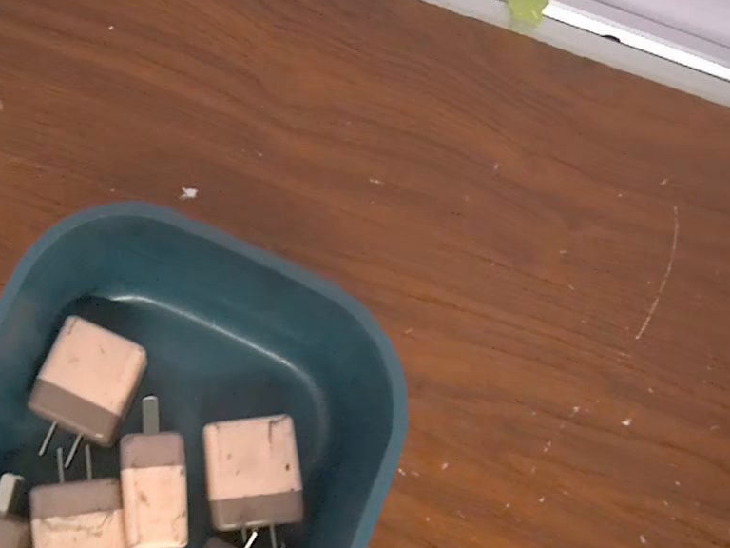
depth from camera for the surface at (x=444, y=389)
Give it in inches.
13.6 inches
What's the camera depth reading for the blue box seen at (x=355, y=377)? Give it in inches.
11.4 inches
Which is nearer to the camera, would you say: the rail seen at (x=676, y=52) or the surface at (x=65, y=283)?
The surface at (x=65, y=283)
I'm trying to tell which is farther from the camera, the surface at (x=426, y=405) or the surface at (x=216, y=455).
The surface at (x=426, y=405)
